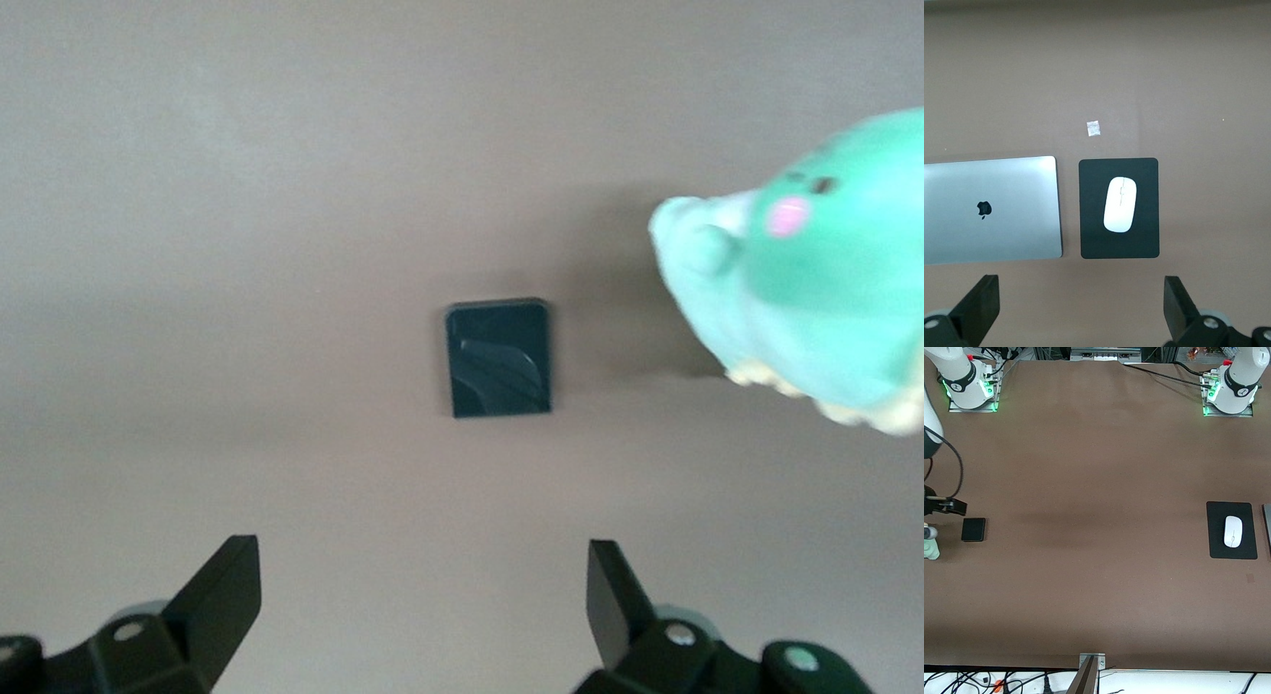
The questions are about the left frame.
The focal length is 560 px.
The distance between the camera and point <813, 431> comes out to 0.413 meters.
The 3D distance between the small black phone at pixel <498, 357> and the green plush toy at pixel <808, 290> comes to 0.213 meters.
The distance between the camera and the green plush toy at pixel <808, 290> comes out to 0.227 meters.
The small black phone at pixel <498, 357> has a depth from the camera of 0.402 meters.
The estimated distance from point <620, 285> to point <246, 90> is 0.283 meters.
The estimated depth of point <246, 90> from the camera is 0.364 meters.
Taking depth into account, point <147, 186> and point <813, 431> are 0.511 meters apart.
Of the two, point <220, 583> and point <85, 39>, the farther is point <85, 39>.
